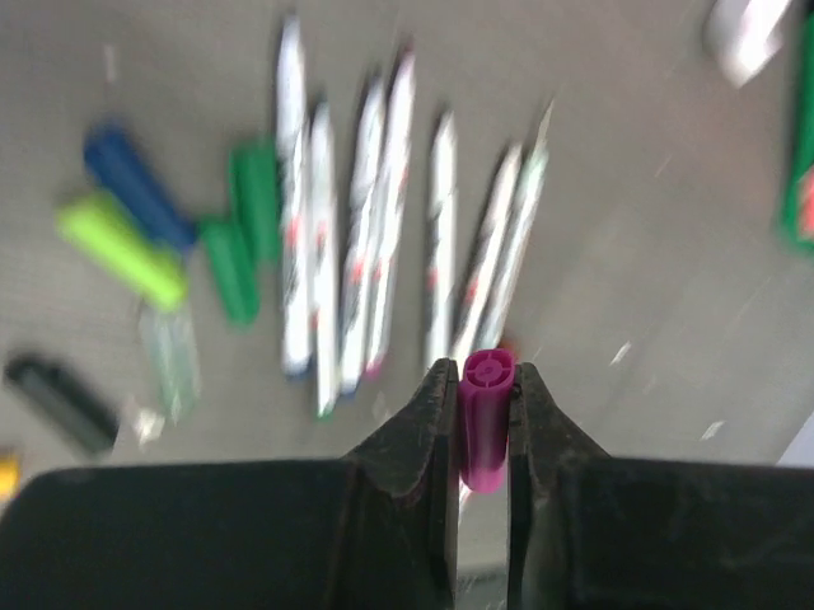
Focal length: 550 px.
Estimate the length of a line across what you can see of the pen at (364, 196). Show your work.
Actual span ≈ 13.0 cm
Opposite edges: (351, 392), (373, 80)
Span in pixels = √((373 − 351)² + (392 − 80)²) = 313 px
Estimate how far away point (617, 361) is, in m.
0.38
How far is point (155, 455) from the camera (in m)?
0.21
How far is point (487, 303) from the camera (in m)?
0.27
